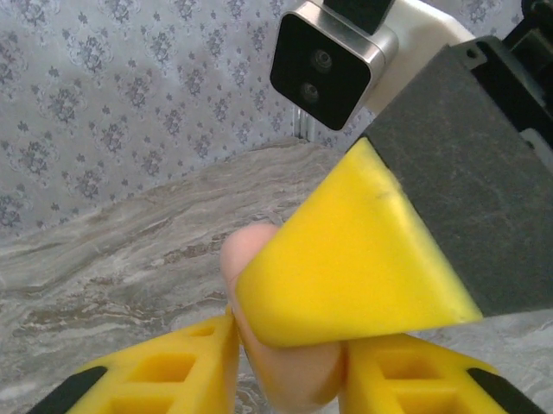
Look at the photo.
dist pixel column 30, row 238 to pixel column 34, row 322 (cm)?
Around 18.0 cm.
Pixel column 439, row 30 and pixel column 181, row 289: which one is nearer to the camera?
Pixel column 439, row 30 is closer.
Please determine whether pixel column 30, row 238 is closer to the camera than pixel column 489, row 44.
no
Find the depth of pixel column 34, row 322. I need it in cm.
The camera is 35.7 cm from pixel column 34, row 322.
